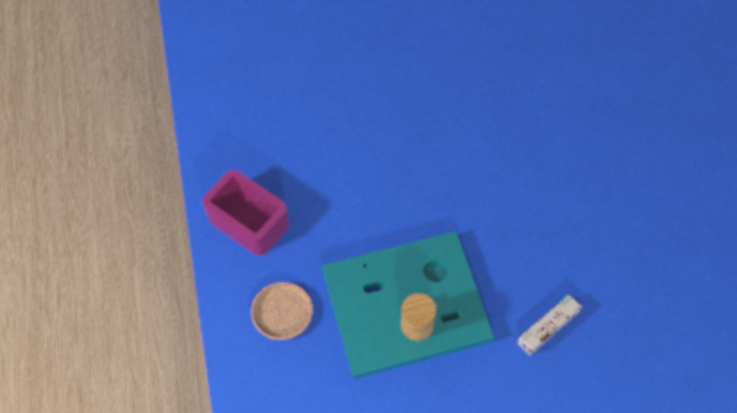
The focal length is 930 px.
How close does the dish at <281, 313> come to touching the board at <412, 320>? 2.1 cm
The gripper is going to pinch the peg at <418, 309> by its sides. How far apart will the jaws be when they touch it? 3.4 cm
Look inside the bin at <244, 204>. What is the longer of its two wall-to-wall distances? 6.7 cm
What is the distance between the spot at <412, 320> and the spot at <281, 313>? 15.2 cm
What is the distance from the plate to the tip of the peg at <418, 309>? 4.4 cm
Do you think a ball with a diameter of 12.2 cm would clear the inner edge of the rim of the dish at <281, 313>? No
